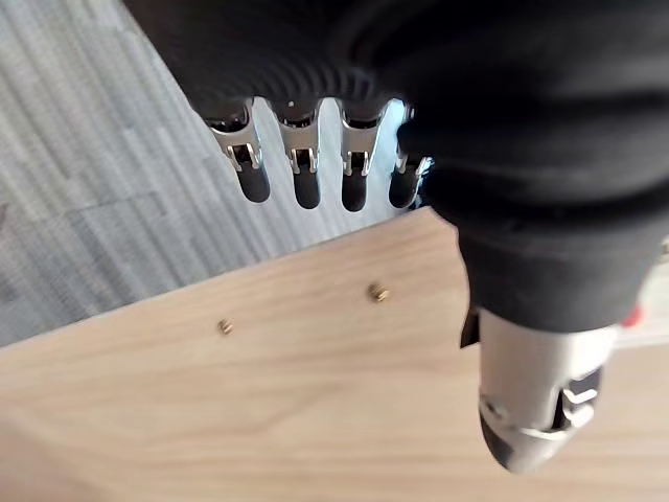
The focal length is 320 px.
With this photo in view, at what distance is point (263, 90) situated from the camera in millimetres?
82

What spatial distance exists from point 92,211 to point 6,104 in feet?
0.84

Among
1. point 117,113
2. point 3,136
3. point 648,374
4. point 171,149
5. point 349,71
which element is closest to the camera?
point 349,71

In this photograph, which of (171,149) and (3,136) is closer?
(3,136)

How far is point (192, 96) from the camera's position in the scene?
9.1 cm

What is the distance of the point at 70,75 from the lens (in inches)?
30.64

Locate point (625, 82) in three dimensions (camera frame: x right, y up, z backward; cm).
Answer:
(3.1, 1.9, -3.5)

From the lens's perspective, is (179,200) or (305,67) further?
(179,200)

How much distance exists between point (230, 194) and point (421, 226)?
121.5 centimetres

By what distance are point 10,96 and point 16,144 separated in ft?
0.36

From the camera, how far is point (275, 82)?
76 mm

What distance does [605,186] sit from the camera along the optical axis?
0.04 meters

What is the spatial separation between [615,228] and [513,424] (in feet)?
0.15

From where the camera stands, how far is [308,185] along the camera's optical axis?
21.3 centimetres

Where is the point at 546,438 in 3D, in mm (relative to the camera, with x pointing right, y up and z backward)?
(39, -35, -62)

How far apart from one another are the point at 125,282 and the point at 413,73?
91.2 cm

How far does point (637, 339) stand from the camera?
0.345 feet

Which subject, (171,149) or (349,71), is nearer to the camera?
(349,71)

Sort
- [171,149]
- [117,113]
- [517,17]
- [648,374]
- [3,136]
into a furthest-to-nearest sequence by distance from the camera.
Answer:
[171,149] > [117,113] > [3,136] > [648,374] > [517,17]

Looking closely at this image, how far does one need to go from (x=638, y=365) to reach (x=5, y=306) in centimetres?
84.7

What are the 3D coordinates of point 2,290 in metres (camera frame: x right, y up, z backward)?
(-0.618, -0.057, -0.566)

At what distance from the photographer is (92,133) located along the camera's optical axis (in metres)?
0.79

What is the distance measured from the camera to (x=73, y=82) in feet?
2.57
